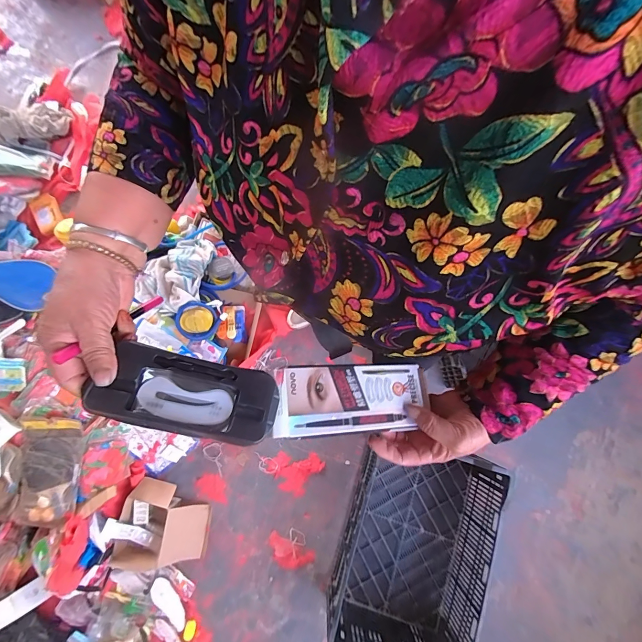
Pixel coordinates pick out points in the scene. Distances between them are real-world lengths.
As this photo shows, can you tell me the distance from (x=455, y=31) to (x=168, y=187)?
298 mm

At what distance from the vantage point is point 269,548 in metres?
1.169

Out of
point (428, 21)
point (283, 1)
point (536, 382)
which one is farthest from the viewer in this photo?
point (536, 382)

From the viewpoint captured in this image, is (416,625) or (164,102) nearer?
(164,102)

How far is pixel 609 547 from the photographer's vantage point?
1.140m

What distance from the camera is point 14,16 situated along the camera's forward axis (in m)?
1.645

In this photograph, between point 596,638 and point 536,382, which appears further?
point 596,638

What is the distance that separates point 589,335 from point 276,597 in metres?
1.308

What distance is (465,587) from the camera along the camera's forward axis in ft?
3.394

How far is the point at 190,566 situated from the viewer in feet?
3.802

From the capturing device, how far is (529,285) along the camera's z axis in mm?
197

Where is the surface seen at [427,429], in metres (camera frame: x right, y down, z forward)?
(0.113, 0.115, 0.352)

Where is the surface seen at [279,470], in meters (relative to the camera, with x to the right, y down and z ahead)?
(-0.153, 0.549, 1.221)

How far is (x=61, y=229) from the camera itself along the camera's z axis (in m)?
1.302

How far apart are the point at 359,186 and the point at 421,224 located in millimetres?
39

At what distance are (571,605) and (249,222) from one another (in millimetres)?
1630

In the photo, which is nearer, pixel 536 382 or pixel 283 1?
pixel 283 1

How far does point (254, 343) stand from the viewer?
48.84 inches

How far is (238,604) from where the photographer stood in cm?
114.5

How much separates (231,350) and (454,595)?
43.08 inches

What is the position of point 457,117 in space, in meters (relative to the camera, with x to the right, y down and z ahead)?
(0.058, -0.086, 0.141)

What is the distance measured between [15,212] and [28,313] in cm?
60.2

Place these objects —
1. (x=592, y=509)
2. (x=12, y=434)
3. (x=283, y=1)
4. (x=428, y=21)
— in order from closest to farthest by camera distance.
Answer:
1. (x=428, y=21)
2. (x=283, y=1)
3. (x=12, y=434)
4. (x=592, y=509)
